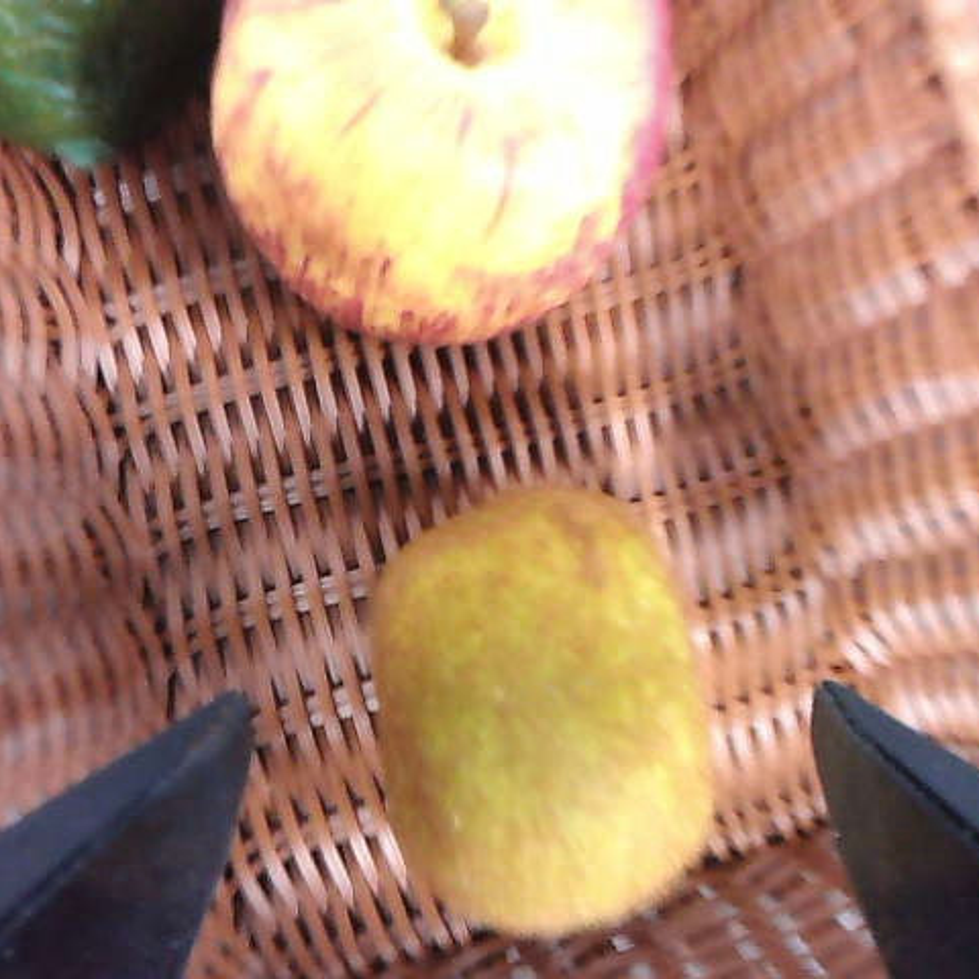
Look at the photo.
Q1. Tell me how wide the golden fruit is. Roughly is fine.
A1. About 2 in.

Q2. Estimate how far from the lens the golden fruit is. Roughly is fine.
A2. About 6 in.

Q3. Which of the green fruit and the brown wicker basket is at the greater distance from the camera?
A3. The brown wicker basket.

